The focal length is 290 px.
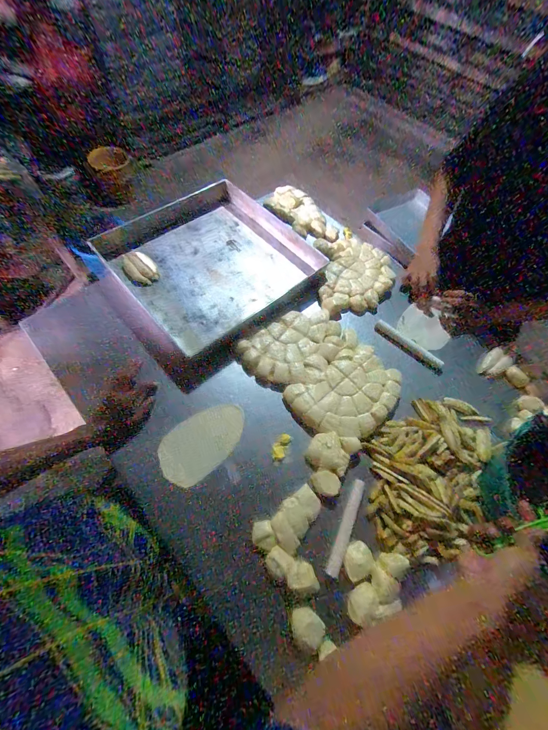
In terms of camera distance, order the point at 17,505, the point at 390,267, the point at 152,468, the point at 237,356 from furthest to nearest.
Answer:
the point at 390,267 → the point at 237,356 → the point at 152,468 → the point at 17,505

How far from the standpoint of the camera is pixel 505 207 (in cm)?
65.8

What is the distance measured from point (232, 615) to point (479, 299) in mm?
845

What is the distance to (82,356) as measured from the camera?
23.70 inches

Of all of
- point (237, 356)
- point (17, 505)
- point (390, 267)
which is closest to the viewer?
point (17, 505)

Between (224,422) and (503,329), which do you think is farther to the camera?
(503,329)

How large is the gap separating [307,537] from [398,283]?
2.150 feet

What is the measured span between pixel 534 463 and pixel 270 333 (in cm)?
59.3

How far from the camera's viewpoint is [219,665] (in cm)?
40.7

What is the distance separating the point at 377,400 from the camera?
633mm

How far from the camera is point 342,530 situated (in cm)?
53.8

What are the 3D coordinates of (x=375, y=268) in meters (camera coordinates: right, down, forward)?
(0.279, -0.265, 0.801)

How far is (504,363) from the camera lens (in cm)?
70.2

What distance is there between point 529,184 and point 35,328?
3.493ft

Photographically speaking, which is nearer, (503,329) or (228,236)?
(503,329)

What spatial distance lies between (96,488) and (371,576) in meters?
0.500

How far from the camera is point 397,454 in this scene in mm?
591

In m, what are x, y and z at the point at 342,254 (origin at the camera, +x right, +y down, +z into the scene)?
(0.193, -0.309, 0.820)

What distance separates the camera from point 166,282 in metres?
0.774

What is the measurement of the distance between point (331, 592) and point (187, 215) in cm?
98.9

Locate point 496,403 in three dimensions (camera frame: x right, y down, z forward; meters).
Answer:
(0.515, 0.089, 0.675)

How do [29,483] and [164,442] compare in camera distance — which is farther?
[164,442]

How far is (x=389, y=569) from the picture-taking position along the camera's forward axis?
502mm
